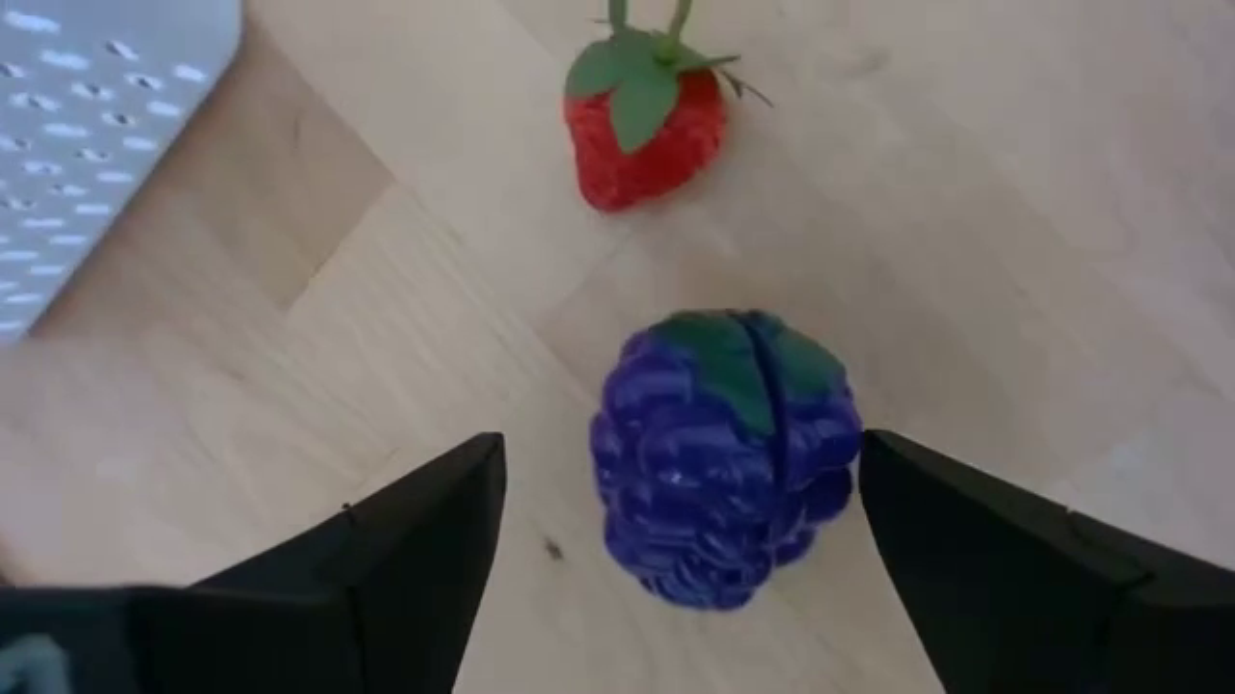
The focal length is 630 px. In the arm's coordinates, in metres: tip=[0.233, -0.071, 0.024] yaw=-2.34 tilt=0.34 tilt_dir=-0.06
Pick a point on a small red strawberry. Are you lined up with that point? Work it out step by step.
Small red strawberry: pixel (645, 103)
Going straight down, the gripper lands at: (683, 455)
Error right in the picture ≈ -0.010 m
Error up in the picture ≈ 0.063 m
Picture right, in the arm's axes = (cos(yaw), sin(yaw)) = (cos(-2.34), sin(-2.34)) = (-0.696, -0.718)
Picture up, in the arm's axes = (-sin(yaw), cos(yaw)) = (0.718, -0.696)
Move = error right × picture right + error up × picture up = -0.010 × (-0.696, -0.718) + 0.063 × (0.718, -0.696) = (0.052, -0.037) m
Target = tip + move = (0.233, -0.071) + (0.052, -0.037) = (0.285, -0.108) m
Distance to move = √(0.052² + (-0.037)²) = 0.064 m
Lined up (within 0.02 m)? 0.064 ≥ 0.02, so no
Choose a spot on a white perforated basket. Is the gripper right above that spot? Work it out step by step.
White perforated basket: pixel (112, 64)
Going straight down, the gripper lands at: (683, 455)
Error right in the picture ≈ -0.123 m
Error up in the picture ≈ 0.076 m
Picture right, in the arm's axes = (cos(yaw), sin(yaw)) = (cos(-2.34), sin(-2.34)) = (-0.696, -0.718)
Picture up, in the arm's axes = (-sin(yaw), cos(yaw)) = (0.718, -0.696)
Move = error right × picture right + error up × picture up = -0.123 × (-0.696, -0.718) + 0.076 × (0.718, -0.696) = (0.140, 0.035) m
Target = tip + move = (0.233, -0.071) + (0.140, 0.035) = (0.373, -0.036) m
Distance to move = √(0.140² + 0.035²) = 0.144 m
Lined up (within 0.02 m)? 0.144 ≥ 0.02, so no
